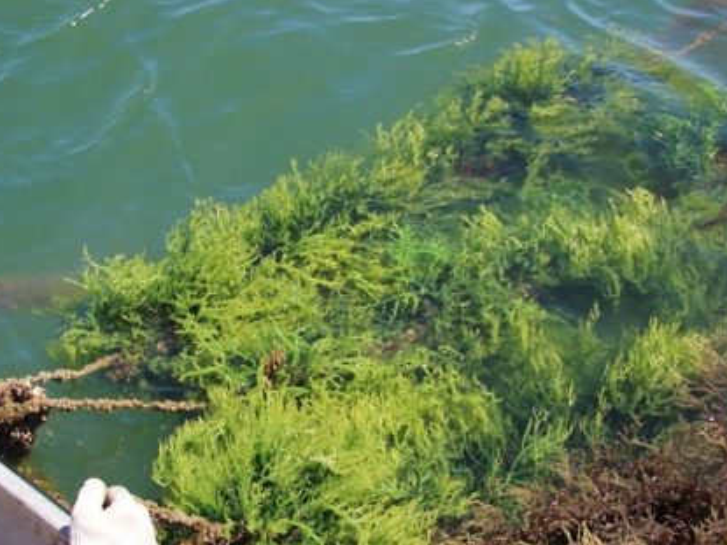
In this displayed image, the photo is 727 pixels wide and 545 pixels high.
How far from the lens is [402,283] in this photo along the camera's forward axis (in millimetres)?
6079

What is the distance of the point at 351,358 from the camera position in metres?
5.52

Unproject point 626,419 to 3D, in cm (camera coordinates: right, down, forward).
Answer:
(138, 78, 543)

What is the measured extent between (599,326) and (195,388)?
7.87 feet

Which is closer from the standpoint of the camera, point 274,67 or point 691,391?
point 691,391

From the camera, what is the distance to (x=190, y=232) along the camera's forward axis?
6.19 m

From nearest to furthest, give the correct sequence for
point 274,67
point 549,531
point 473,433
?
1. point 549,531
2. point 473,433
3. point 274,67

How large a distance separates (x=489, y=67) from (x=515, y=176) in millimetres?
1612

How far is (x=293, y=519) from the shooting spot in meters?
4.36

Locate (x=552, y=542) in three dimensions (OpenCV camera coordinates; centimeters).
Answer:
(78, 111, 422)

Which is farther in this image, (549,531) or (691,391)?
(691,391)

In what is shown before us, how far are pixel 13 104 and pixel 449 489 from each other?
192 inches

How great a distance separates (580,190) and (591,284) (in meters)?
1.03

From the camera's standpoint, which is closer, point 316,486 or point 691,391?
point 316,486

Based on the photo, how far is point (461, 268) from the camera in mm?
6129

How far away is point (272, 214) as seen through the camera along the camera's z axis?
20.7ft

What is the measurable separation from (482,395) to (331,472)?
1.17 m

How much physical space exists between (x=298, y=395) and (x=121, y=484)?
39.3 inches

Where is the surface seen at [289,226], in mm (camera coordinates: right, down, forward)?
(-452, -279, 6318)

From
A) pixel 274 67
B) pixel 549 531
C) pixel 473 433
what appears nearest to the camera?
pixel 549 531

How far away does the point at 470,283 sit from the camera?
6058 mm

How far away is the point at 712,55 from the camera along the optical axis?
9237 mm

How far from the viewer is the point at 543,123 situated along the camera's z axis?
7.54m
